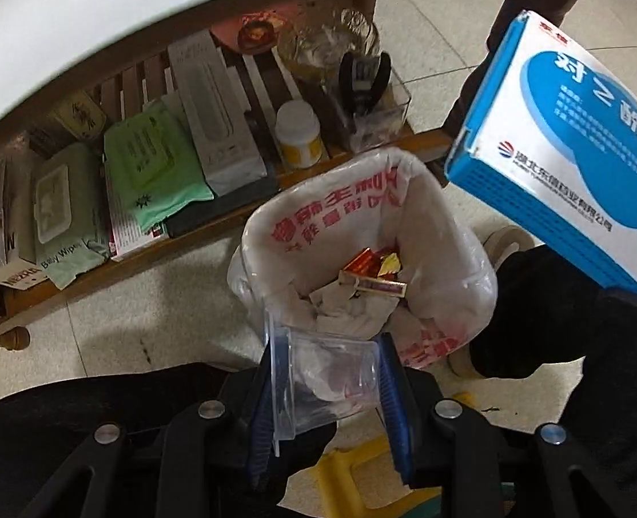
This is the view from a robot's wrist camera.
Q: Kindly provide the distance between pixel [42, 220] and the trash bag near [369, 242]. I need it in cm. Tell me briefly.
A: 46 centimetres or so.
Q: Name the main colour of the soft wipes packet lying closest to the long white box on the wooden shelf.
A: Light green
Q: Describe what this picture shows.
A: A gripper holds a clear plastic container over a lined bin with some rubbish in it, next to a wooden shelf of packets and boxes, with a blue and white box at the upper right.
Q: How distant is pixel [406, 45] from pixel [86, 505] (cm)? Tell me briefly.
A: Around 85 centimetres.
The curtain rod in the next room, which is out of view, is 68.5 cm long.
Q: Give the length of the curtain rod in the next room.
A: 68.5 cm
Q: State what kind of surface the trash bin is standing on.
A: The bin is standing on a pale tiled floor.
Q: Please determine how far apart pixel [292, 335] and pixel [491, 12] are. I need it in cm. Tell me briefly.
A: Around 102 centimetres.
